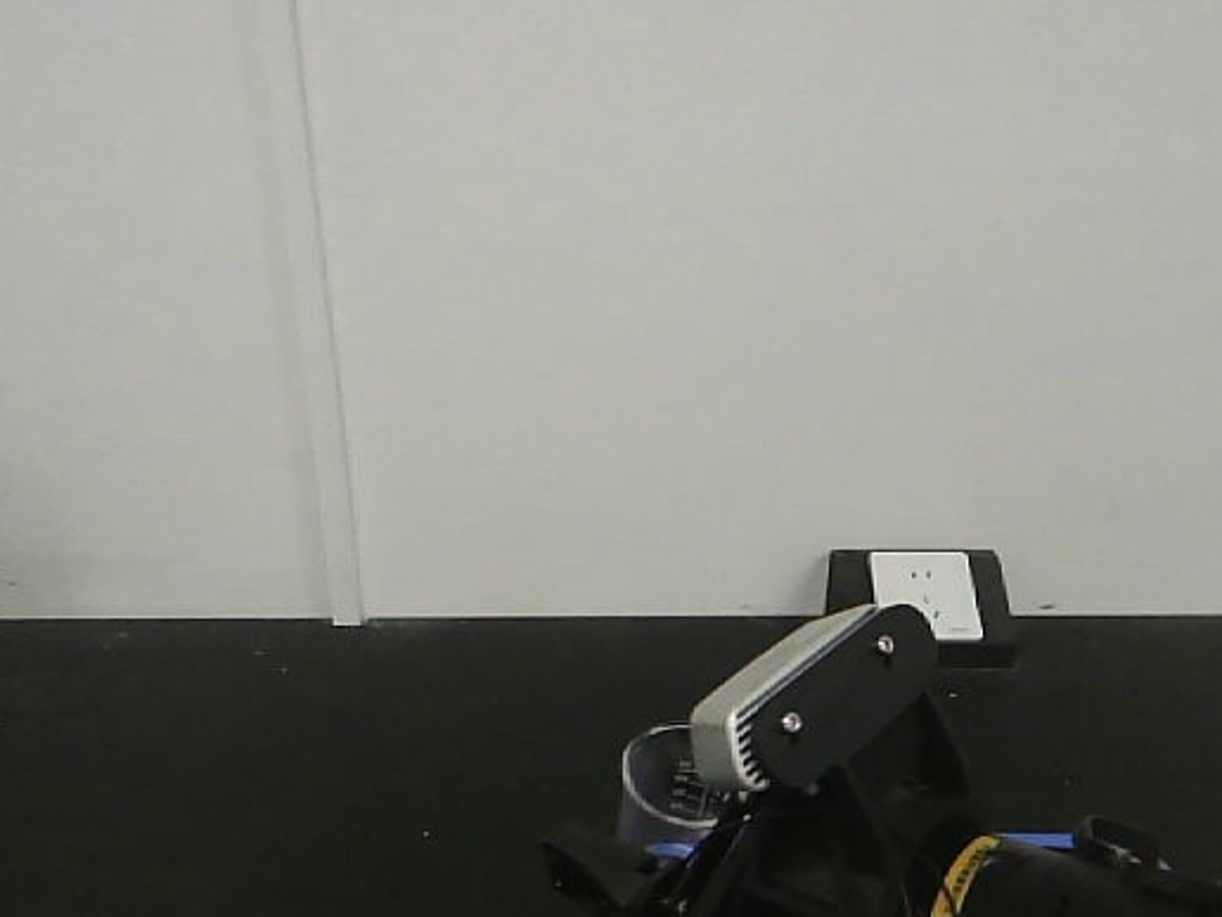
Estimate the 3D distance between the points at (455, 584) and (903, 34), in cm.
58.4
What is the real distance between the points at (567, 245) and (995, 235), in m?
0.344
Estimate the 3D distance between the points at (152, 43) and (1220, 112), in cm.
81.0
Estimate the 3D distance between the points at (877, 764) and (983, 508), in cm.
73.4
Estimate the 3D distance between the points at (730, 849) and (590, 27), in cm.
68.8
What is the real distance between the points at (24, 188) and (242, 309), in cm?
18.2
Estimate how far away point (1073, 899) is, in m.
0.310
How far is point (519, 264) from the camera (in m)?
0.934
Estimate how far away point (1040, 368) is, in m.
0.980
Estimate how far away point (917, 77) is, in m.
0.882
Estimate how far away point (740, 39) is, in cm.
86.8
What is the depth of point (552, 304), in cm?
94.5
